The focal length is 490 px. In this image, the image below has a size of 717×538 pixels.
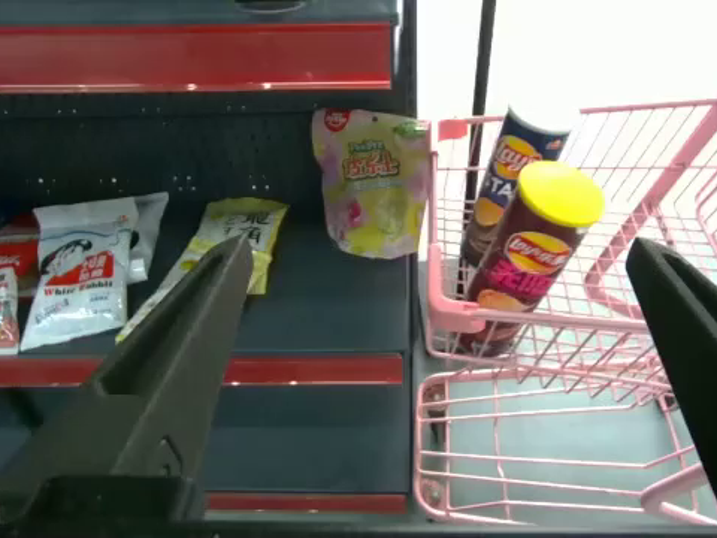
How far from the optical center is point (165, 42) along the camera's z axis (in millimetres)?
328

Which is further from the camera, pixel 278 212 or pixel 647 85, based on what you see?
pixel 647 85

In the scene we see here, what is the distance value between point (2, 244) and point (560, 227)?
781 millimetres

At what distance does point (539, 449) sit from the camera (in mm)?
1049

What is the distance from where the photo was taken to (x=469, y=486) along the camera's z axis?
3.310 ft

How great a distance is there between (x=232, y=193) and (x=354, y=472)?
0.545m

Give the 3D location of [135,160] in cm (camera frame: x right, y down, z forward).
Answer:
(-34.0, -16.5, 78.0)

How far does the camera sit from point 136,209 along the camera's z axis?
0.751 m

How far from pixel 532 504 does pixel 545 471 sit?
0.087m

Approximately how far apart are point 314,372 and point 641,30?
2669 mm

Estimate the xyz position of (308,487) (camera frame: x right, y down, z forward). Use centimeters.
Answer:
(-9.1, 39.9, 90.5)

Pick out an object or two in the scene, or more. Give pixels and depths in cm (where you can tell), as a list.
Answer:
- cart [439,299]
- pale bag [368,180]: 67.2 cm

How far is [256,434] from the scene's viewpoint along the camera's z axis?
97.5 cm

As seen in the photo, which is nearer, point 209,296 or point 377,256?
point 209,296

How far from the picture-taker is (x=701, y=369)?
0.279 feet

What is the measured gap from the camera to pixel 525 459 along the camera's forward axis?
1.019 m

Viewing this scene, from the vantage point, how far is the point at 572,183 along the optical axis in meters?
0.362

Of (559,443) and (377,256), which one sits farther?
(559,443)
